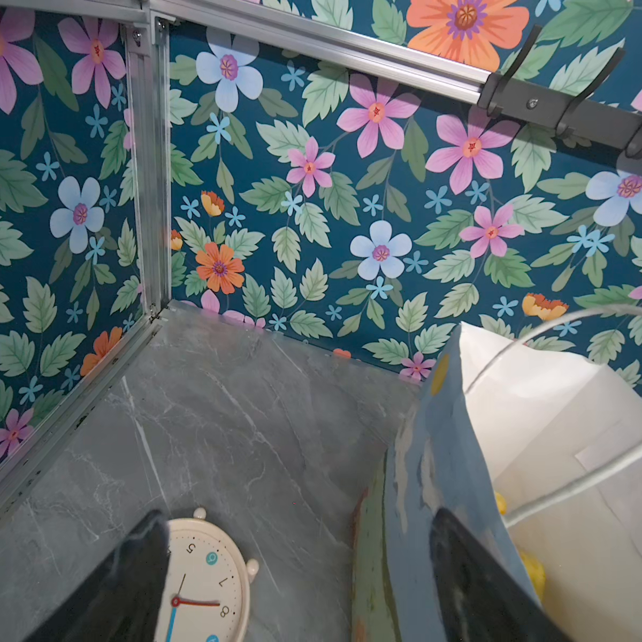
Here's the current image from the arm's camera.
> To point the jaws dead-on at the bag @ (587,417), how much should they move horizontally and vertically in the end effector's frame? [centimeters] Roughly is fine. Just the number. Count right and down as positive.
[21, 9]
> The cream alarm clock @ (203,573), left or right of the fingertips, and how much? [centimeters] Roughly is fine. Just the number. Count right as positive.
-9
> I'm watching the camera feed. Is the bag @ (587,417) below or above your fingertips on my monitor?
above
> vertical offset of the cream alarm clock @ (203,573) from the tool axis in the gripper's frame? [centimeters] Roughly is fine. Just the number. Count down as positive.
24
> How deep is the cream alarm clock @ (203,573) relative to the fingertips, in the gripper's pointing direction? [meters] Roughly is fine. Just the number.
0.13
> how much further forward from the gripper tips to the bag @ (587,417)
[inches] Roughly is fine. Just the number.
6
